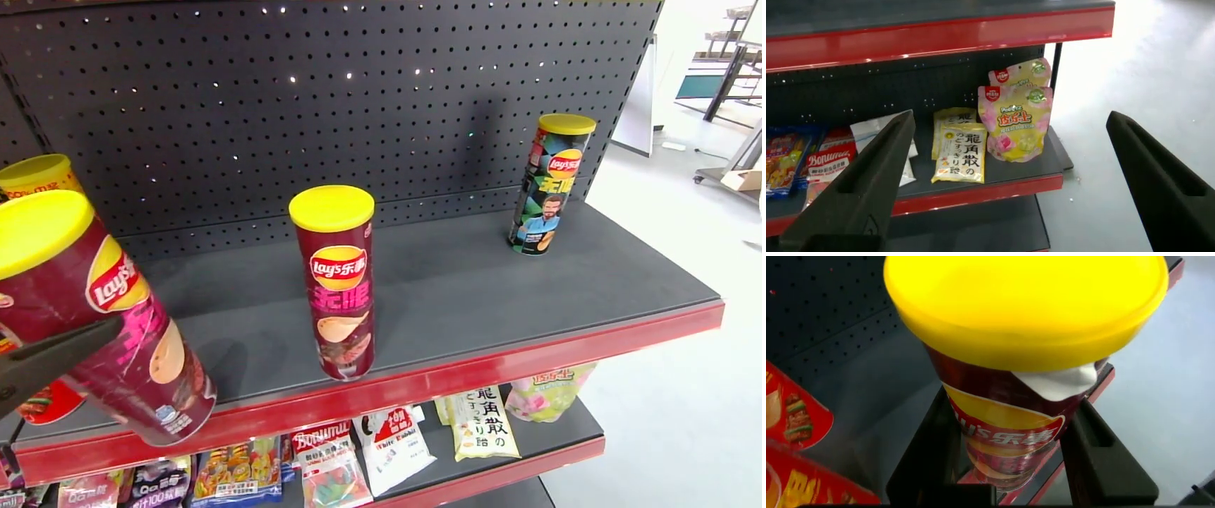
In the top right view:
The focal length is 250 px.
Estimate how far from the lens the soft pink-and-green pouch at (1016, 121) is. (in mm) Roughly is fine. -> Roughly 605 mm.
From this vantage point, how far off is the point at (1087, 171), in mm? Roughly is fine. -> It's roughly 1253 mm from the lens.
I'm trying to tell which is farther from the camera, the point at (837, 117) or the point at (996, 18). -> The point at (837, 117), I'd say.
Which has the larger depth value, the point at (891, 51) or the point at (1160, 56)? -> The point at (1160, 56) is deeper.
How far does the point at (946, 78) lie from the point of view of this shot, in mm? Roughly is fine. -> About 756 mm.
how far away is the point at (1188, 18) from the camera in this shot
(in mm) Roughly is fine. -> Its depth is about 2284 mm.
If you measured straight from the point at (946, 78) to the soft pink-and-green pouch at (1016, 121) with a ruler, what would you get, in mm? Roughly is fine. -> Around 278 mm, point to point.
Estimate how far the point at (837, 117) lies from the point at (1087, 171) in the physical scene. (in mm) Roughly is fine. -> About 1094 mm, straight-line.
